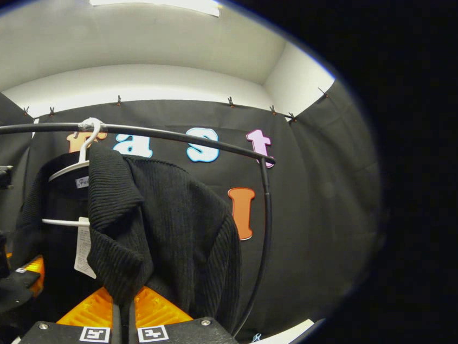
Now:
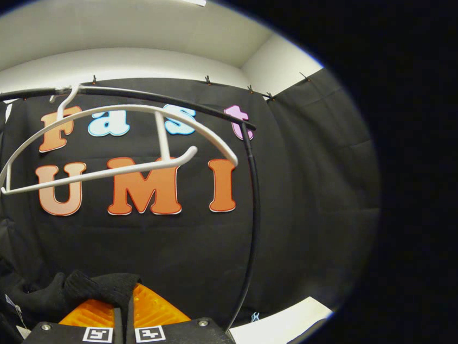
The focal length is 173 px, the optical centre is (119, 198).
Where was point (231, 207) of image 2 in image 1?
[248, 236]
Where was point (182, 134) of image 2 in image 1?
[204, 161]
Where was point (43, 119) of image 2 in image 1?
[69, 138]
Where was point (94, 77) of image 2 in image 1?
[119, 98]
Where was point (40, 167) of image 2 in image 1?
hidden
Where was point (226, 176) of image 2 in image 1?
[245, 205]
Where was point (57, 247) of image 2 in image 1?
hidden
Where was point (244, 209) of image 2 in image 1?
[259, 237]
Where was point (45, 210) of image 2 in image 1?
hidden
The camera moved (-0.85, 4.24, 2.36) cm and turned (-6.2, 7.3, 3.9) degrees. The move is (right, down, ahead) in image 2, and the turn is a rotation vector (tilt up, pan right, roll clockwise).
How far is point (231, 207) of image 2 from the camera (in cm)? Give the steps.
Same point in image 1: (248, 236)
Lens distortion: too large to triangulate
Depth by eye ≈ 77.6 cm
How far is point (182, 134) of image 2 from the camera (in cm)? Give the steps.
Same point in image 1: (204, 161)
Lens distortion: too large to triangulate
Depth by eye ≈ 86.0 cm
